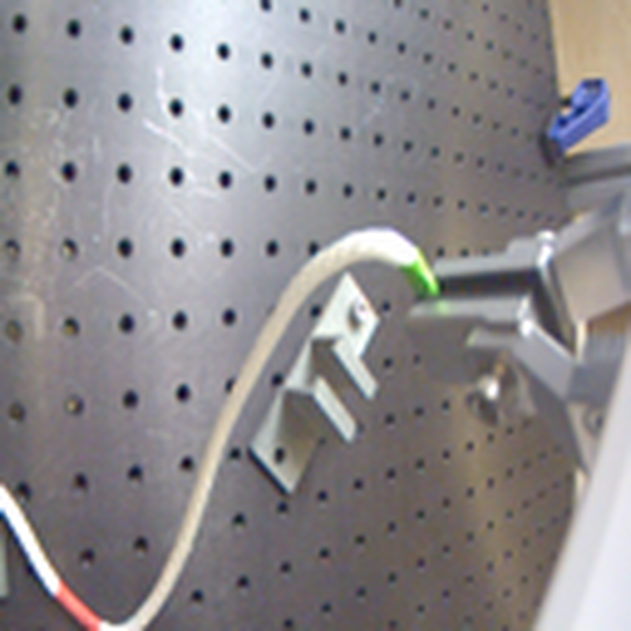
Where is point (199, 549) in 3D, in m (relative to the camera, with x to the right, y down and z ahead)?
(-0.055, 0.079, 0.224)

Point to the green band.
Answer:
(426, 278)

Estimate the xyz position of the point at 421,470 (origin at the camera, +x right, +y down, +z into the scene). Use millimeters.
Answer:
(62, 69, 308)

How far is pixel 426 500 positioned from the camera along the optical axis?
0.310 meters

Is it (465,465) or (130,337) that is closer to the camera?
(130,337)

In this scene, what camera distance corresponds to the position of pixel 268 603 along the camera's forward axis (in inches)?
9.63

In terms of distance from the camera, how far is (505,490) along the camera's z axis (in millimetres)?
362

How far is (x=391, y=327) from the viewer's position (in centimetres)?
29.4

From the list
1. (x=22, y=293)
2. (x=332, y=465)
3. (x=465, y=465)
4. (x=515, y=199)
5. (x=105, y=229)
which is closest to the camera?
(x=22, y=293)

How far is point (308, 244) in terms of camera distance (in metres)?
0.262

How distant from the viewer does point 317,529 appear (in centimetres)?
26.3

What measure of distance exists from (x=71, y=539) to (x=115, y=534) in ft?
0.064

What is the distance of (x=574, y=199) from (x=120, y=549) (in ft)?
1.374

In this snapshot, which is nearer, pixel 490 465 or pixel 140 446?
pixel 140 446

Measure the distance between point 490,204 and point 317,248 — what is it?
0.504ft

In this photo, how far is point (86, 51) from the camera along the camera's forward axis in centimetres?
19.6

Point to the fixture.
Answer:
[327,377]

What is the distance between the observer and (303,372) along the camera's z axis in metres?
0.255

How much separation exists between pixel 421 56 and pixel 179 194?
0.180 meters
